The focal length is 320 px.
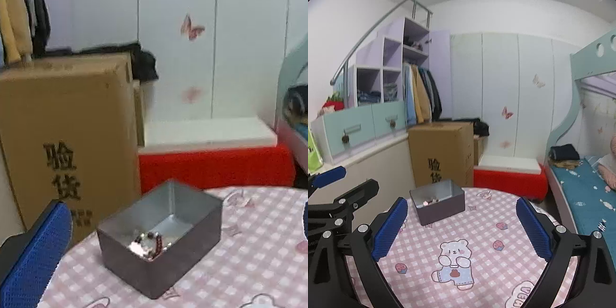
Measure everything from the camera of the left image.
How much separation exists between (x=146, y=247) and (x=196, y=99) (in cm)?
135.0

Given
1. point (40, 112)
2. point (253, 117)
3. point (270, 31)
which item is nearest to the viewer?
point (40, 112)

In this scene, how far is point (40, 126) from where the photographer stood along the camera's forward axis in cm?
97.3

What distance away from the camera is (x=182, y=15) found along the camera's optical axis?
1.485 metres

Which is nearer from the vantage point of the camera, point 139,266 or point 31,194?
point 139,266

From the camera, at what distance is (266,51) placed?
156.2 centimetres

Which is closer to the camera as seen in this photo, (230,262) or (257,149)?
(230,262)

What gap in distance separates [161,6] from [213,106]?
605 millimetres

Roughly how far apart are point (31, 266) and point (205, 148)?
1.398m

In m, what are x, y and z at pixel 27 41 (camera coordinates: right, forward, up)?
(-0.512, 1.126, 0.425)

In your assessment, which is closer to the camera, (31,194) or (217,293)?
(217,293)

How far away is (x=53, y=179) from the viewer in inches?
41.82

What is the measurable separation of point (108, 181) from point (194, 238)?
724 mm

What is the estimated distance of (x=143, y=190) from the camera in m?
1.483

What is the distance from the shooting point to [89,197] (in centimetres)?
109.4

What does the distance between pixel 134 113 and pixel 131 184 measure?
0.290m

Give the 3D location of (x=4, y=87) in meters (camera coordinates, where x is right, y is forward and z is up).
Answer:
(-0.483, 0.915, 0.199)

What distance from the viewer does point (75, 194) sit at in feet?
3.570

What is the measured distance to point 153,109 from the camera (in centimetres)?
170.5

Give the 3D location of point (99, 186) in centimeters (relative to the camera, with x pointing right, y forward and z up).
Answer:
(-18.9, 107.5, -11.3)

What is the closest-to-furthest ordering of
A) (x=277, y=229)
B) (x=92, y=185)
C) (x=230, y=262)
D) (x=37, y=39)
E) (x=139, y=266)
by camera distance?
(x=139, y=266)
(x=230, y=262)
(x=277, y=229)
(x=92, y=185)
(x=37, y=39)

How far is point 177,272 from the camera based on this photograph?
36.4 centimetres

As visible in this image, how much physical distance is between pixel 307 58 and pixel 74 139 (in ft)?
4.333
